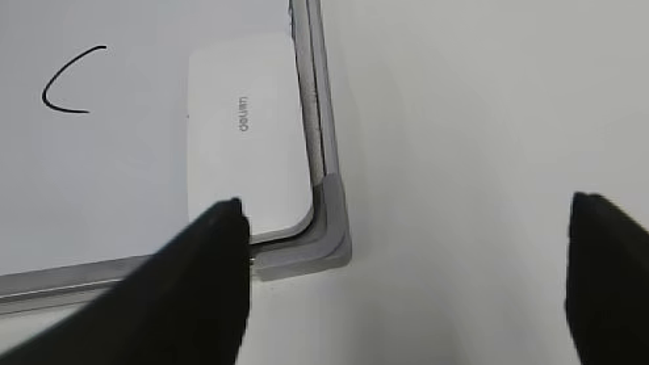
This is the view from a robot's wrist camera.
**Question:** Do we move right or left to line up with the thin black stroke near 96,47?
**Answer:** left

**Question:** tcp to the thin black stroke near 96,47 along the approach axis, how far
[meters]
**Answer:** 0.299m

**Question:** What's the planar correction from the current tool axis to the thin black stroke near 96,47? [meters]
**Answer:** 0.193m to the left, 0.065m down

